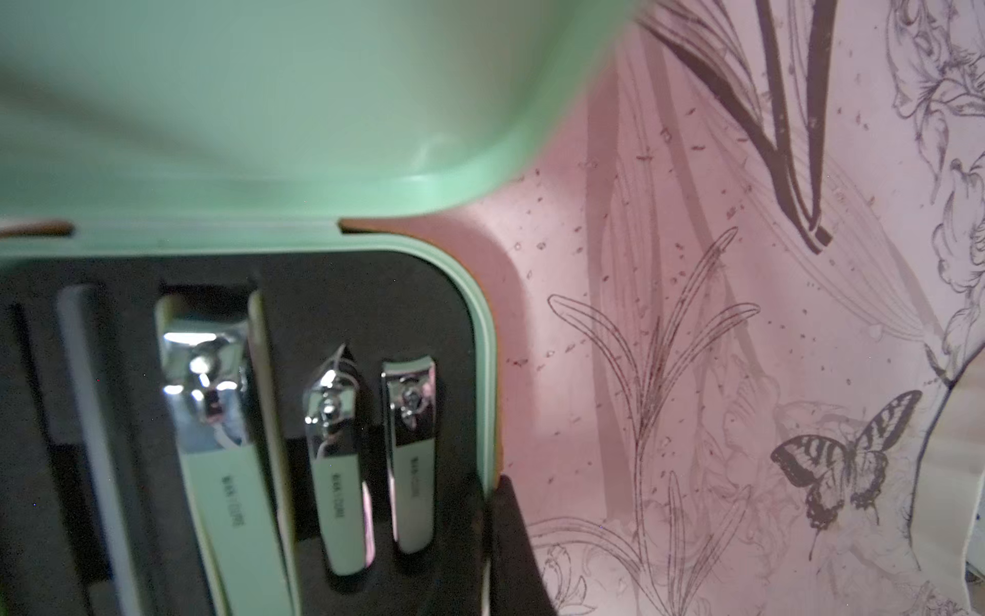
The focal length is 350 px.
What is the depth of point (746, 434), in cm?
14.0
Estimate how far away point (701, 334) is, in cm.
12.5
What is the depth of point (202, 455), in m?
0.071
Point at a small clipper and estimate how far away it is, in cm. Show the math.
Location: (408, 377)
Endpoints: (408, 361), (416, 551)
Size in pixels = sqrt((416 - 408)**2 + (551 - 361)**2) = 190 px
Actual size ~ 5.1 cm
Depth = focal length * actual size / size in pixels = 350 * 5.1 / 190 = 9.4 cm
